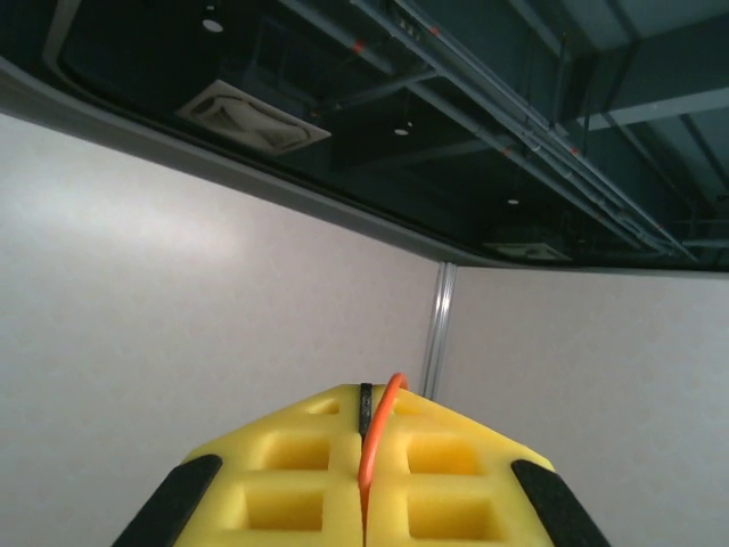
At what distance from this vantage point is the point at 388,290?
3.381 ft

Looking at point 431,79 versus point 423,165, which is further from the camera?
point 423,165

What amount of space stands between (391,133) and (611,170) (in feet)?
5.98

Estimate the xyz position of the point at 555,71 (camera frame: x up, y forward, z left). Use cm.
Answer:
(144.9, 317.2, -138.9)

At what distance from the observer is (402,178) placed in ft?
15.08

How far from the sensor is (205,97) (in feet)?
11.02

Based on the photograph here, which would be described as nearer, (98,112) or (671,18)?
(671,18)

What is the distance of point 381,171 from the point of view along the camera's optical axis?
451.0cm

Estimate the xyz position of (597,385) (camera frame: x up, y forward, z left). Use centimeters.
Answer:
(-22.0, 86.0, -45.8)

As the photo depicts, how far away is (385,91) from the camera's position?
3102 mm

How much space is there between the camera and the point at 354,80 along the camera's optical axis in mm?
3238

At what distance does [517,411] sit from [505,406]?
1.27 inches

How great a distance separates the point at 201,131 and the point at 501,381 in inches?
140.15

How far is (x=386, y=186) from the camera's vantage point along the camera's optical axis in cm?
459.8

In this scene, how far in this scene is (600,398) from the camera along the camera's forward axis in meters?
0.85

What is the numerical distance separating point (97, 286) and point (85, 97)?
323.8 cm

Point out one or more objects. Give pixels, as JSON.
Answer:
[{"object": "reddish-orange cable", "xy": [369, 455]}]

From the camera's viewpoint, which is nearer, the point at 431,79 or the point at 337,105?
the point at 431,79
